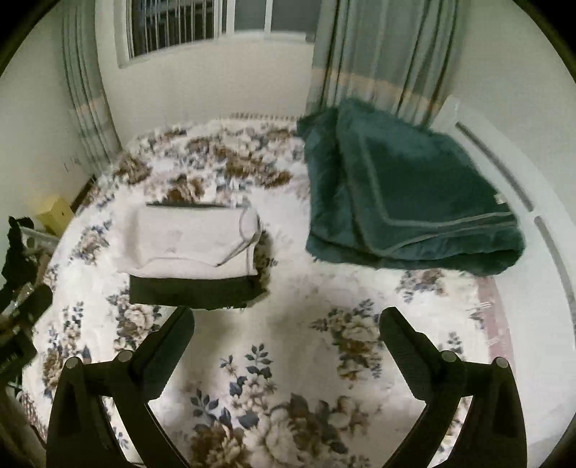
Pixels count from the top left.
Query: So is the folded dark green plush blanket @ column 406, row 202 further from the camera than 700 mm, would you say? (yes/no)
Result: No
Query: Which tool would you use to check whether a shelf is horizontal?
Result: A spirit level
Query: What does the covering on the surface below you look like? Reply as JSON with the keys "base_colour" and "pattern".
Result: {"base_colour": "white", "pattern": "floral"}
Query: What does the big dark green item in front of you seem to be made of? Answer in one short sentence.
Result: It seems to be made of soft fabric.
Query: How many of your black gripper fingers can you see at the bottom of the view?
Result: Two fingers
